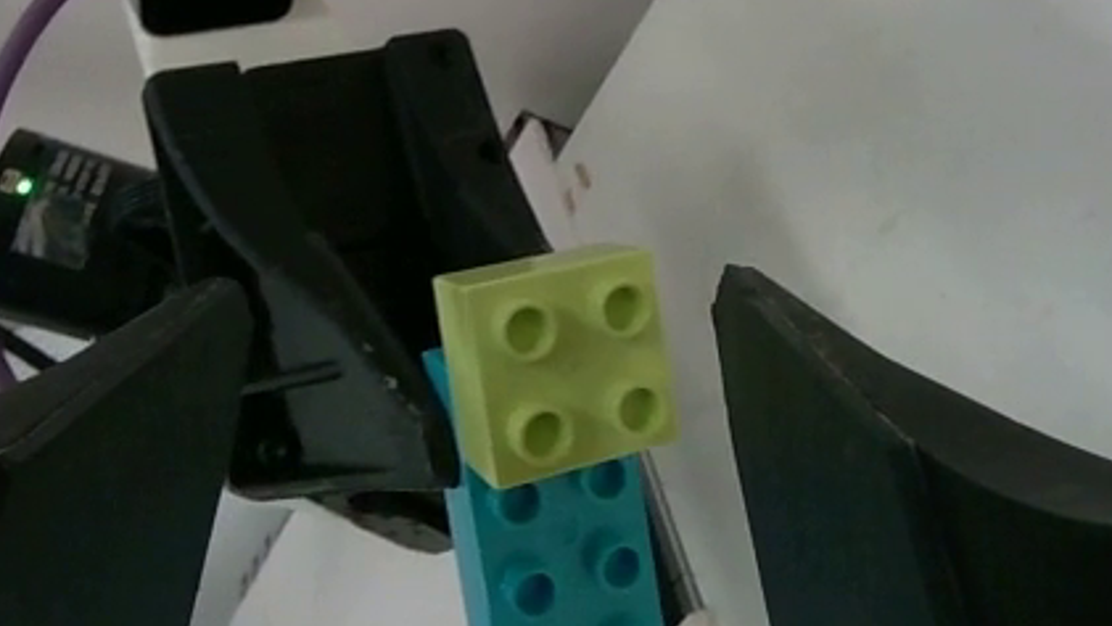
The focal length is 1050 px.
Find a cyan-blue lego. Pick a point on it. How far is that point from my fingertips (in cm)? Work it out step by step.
Where the fingertips would meet: at (480, 293), depth ≈ 14.9 cm
Cyan-blue lego: at (569, 587), depth ≈ 17.8 cm
Ahead = object depth - fingertip depth = 17.8 - 14.9 = 2.9 cm
Right of the fingertips ≈ 1.4 cm
Down from the fingertips ≈ 5.4 cm
Straight-line distance = sqrt(ahead^2 + right^2 + down^2) = sqrt(2.9^2 + 1.4^2 + 5.4^2) = 6.3 cm
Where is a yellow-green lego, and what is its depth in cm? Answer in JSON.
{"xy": [558, 363], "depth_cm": 15.9}
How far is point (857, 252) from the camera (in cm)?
40.6
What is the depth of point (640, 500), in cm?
17.7
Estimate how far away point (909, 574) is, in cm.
7.5
